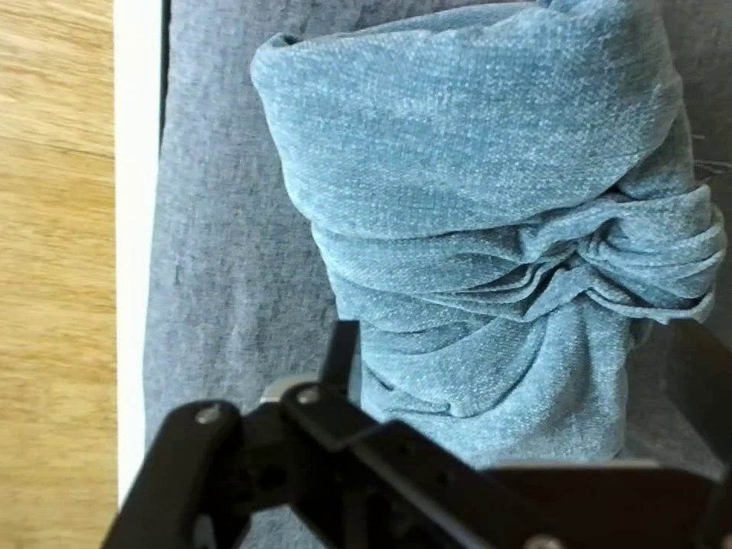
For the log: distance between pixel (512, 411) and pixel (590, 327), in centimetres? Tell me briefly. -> Going straight from pixel (512, 411) to pixel (590, 327) covers 9.0 cm.
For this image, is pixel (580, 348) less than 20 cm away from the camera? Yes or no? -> No.
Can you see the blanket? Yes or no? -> Yes.
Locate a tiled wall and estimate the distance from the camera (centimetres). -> I can't answer that: there isn't a tiled wall in the photo.
